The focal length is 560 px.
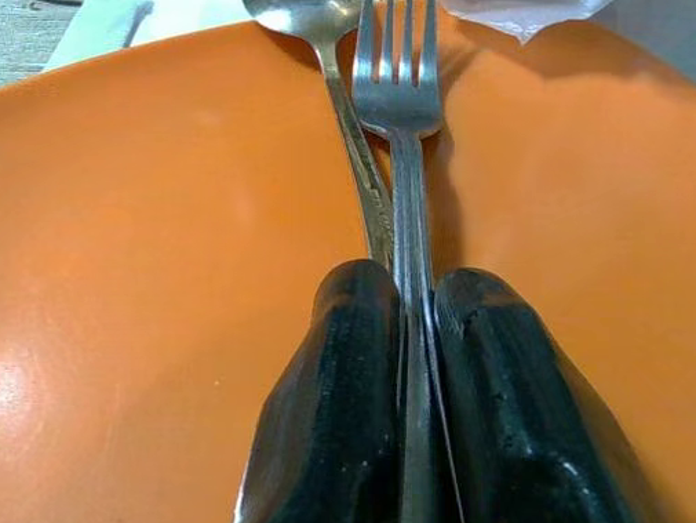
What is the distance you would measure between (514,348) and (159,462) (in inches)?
2.30

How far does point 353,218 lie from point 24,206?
71 millimetres

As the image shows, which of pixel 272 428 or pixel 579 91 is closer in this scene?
pixel 272 428

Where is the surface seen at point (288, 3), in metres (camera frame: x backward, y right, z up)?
(-0.176, -0.019, 0.082)

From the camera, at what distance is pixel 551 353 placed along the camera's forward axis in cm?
7.1

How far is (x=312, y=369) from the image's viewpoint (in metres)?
0.07

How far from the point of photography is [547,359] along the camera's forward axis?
0.227ft

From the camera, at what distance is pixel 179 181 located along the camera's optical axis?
131 mm

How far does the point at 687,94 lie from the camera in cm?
14.6

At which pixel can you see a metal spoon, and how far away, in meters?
(299, 4), 0.176 meters

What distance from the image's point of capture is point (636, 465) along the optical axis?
0.209 feet

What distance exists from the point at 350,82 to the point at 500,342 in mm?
109

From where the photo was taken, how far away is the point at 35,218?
122mm

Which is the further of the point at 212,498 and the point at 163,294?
the point at 163,294

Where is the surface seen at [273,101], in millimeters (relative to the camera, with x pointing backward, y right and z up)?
(-147, -20, 42)

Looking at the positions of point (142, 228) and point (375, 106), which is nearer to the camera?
point (142, 228)

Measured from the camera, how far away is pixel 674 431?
0.09m

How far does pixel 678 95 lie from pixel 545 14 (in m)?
0.04
